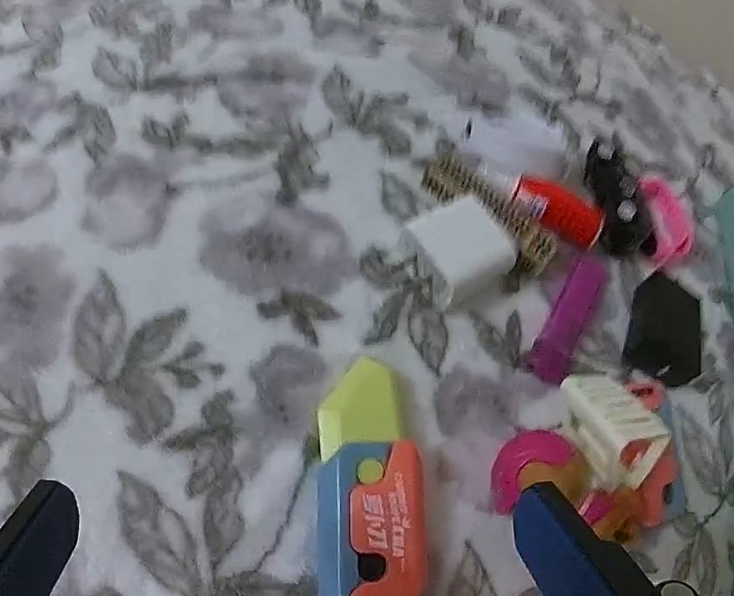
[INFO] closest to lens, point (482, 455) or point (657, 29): point (482, 455)
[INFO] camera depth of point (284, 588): 17.8 centimetres
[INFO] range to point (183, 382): 20.7 centimetres
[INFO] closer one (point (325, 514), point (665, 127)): point (325, 514)
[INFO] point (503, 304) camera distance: 25.4 centimetres
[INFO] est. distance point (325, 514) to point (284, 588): 3.7 centimetres
